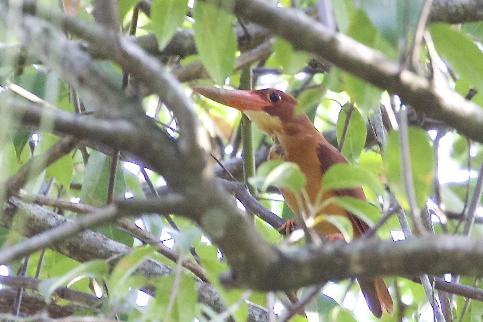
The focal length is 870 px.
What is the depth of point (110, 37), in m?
0.356
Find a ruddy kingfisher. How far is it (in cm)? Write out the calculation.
Pixel: (308, 162)
Endpoints: (252, 91), (391, 312)
Span in pixels = √((391 − 252)² + (312 − 91)²) = 261 px
Physical span ≈ 19.5 cm
Distance = focal length × physical span / span in pixels = 870 × 19.5 / 261 = 65.0 cm
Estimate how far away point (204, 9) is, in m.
0.405
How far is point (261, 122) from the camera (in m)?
0.670
